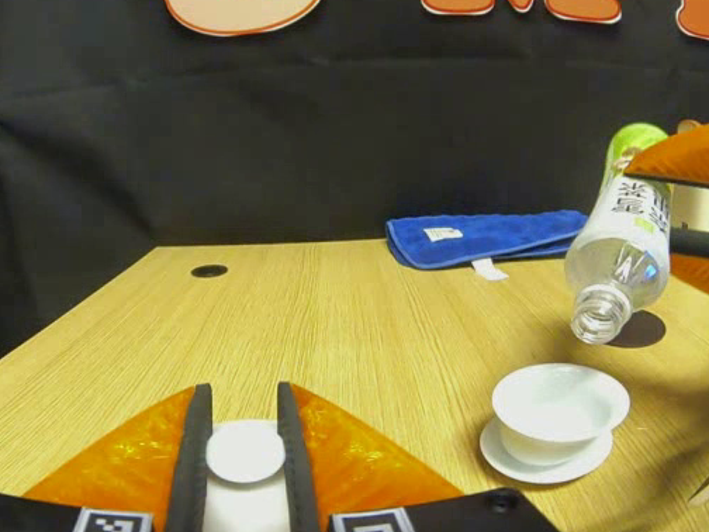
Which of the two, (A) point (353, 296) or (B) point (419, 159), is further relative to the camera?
(B) point (419, 159)

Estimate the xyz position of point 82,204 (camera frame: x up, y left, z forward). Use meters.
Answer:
(0.112, 0.469, 0.671)

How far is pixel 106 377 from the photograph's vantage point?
363 millimetres

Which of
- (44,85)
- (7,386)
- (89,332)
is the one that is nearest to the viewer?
(7,386)

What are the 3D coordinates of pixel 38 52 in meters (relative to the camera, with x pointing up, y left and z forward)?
(0.392, 0.503, 0.522)

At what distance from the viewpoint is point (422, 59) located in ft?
2.08

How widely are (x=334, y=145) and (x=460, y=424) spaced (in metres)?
0.53

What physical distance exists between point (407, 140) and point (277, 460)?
0.66 m

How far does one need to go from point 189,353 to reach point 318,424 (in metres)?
0.34

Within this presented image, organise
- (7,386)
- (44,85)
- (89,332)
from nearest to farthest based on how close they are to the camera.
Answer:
(7,386)
(89,332)
(44,85)

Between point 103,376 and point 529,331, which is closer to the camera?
point 103,376

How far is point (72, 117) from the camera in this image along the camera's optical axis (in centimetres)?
59.9

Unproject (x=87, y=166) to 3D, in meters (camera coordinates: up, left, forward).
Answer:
(0.185, 0.449, 0.649)

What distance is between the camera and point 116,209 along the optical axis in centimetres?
70.5

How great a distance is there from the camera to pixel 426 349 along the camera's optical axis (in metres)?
0.45

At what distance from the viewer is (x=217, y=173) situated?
706 millimetres

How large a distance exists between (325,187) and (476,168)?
257mm

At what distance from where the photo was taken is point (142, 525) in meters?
0.07

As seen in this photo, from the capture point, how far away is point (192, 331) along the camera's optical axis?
0.48 metres

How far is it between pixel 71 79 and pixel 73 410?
60.5 centimetres

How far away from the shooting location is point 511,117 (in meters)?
0.68

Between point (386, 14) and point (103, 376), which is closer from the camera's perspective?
point (103, 376)

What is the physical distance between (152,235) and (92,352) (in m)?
0.40
